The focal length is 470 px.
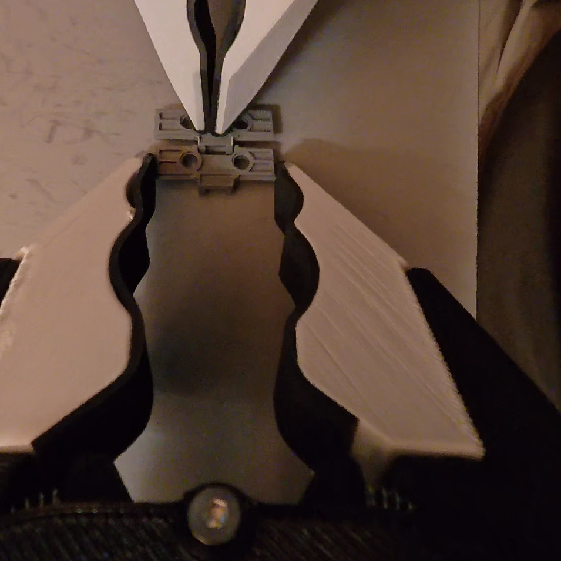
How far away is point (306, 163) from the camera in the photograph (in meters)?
0.156

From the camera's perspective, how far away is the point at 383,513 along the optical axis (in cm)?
6.0

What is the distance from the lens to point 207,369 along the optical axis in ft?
0.473

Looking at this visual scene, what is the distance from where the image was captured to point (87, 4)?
0.476 ft

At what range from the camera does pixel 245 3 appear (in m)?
0.105

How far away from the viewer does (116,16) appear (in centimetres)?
14.7

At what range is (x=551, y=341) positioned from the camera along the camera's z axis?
0.643 feet

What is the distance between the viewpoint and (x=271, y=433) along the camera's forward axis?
0.146m

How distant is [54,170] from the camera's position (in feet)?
0.456

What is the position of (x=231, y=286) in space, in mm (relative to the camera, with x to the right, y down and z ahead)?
(-17, 0, 148)

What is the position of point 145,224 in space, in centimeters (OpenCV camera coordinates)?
(-3.1, -1.3, 10.2)
